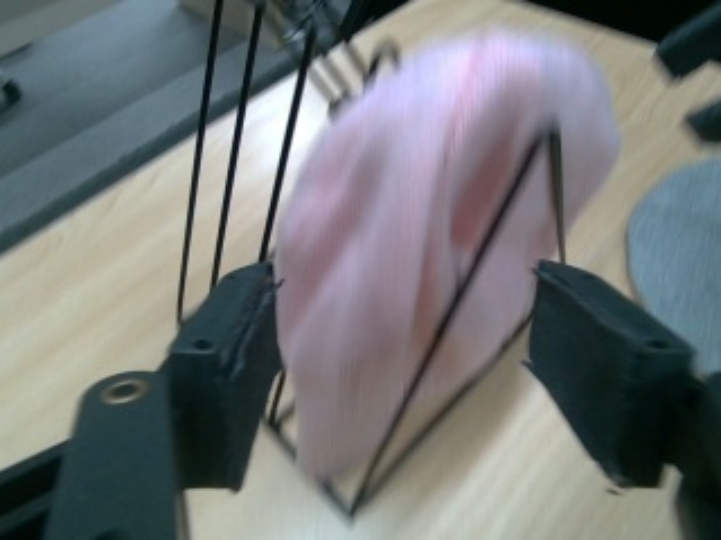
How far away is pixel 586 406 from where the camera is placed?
82mm

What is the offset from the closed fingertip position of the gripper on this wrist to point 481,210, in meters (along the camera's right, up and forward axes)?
(0.027, 0.025, 0.031)

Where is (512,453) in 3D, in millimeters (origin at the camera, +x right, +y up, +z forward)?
(79, -95, 254)

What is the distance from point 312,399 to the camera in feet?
0.592

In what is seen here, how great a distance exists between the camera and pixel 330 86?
1.495ft

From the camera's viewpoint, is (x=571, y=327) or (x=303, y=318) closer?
(x=571, y=327)

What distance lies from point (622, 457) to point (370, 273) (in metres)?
0.079

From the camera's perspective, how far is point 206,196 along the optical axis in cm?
37.7

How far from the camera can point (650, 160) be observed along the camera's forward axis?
37.6 cm

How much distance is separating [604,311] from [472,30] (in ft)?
1.629

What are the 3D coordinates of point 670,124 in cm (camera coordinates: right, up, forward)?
(25.3, 11.9, 40.0)

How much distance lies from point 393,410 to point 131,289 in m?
0.219

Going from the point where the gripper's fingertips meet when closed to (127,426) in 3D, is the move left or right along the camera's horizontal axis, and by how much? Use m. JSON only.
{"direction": "left", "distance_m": 0.038}

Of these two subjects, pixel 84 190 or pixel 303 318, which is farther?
pixel 84 190

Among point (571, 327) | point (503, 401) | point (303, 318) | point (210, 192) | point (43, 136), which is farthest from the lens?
point (43, 136)

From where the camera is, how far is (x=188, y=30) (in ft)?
5.534

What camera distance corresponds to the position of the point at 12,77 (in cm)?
154.8

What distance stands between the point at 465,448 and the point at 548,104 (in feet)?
0.609

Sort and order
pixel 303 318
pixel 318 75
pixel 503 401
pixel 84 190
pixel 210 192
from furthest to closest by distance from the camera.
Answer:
pixel 84 190 → pixel 318 75 → pixel 210 192 → pixel 503 401 → pixel 303 318

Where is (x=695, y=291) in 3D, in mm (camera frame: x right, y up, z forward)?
(205, -13, 300)

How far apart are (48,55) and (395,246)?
1967 millimetres

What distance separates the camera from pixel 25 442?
26.9 centimetres

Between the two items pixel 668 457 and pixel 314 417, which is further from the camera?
pixel 314 417

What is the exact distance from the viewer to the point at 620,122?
40.3 cm

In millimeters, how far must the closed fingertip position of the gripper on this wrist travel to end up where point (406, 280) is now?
23

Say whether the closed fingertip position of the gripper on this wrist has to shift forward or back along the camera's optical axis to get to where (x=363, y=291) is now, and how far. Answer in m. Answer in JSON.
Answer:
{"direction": "forward", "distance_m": 0.029}

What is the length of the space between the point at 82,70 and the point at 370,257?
180.2cm
